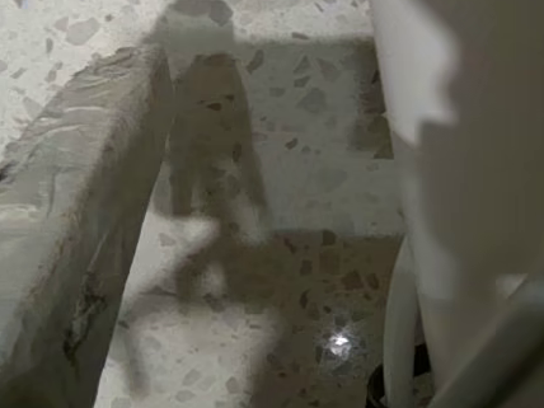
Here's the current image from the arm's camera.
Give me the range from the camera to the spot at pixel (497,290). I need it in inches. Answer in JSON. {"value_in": 4.0}
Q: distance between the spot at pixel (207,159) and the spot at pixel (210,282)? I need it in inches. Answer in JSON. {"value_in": 1.0}
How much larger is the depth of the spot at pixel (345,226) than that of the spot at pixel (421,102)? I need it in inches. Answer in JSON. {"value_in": 2.3}
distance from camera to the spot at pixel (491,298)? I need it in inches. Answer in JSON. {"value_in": 4.0}
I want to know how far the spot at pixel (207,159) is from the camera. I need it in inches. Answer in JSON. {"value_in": 6.2}
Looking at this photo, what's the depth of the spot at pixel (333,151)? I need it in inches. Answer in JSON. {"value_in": 6.0}
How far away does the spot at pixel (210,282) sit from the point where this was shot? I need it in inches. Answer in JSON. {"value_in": 6.6}
